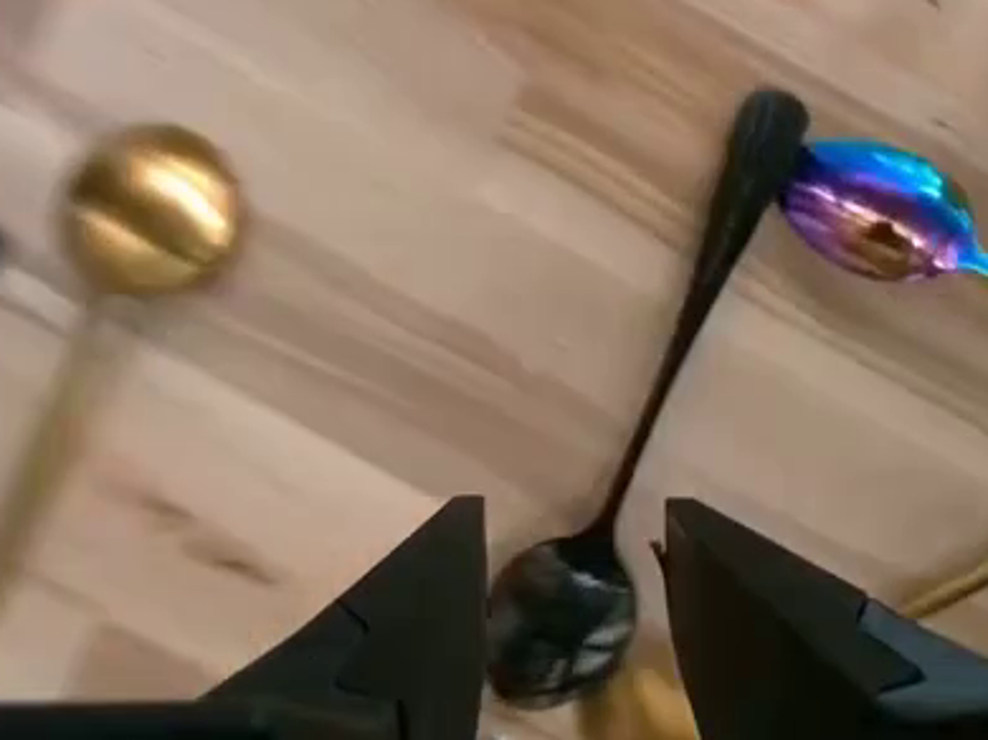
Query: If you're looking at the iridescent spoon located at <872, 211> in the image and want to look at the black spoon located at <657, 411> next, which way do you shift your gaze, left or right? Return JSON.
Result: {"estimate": "left"}
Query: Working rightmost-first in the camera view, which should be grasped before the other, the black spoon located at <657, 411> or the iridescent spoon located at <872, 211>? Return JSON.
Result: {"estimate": "the iridescent spoon"}
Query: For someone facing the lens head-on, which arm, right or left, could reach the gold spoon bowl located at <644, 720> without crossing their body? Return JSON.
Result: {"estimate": "left"}
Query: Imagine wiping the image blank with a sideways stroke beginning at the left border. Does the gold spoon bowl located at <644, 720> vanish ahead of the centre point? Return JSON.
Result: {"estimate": "no"}
